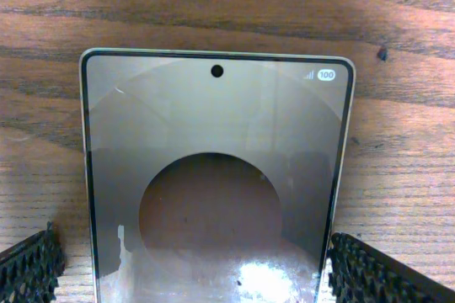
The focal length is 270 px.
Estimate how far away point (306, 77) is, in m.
0.083
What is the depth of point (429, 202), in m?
0.097
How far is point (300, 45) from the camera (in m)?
0.084
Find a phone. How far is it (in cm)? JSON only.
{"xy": [216, 125], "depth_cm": 8.5}
